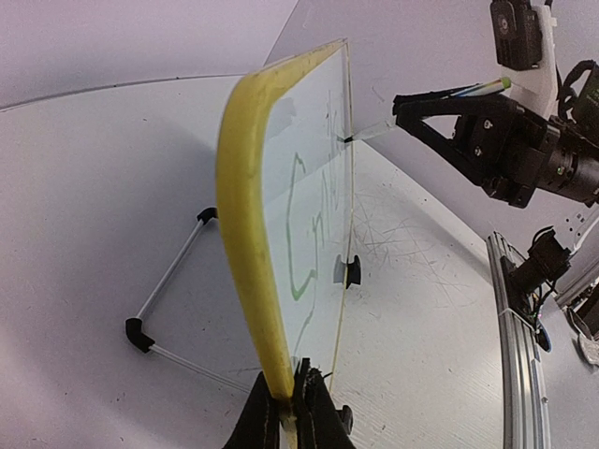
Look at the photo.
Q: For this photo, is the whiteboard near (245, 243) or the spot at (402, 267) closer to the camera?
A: whiteboard near (245, 243)
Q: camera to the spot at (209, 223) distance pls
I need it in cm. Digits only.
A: 30.9
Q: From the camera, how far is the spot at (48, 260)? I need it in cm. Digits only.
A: 19.4
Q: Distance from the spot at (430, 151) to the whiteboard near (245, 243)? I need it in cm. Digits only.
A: 75.4
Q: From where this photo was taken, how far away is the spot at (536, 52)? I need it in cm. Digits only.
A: 15.1
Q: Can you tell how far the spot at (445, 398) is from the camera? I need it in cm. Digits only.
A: 27.4
